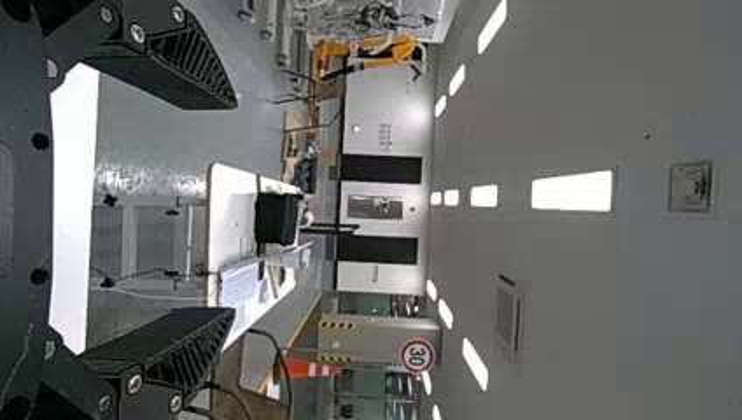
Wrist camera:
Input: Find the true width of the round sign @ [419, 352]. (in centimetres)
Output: 45.3 centimetres
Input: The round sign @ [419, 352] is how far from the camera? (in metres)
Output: 5.095 metres
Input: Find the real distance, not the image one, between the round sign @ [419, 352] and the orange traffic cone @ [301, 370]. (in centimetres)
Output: 156.3 centimetres
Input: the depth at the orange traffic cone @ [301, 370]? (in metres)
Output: 4.652 metres
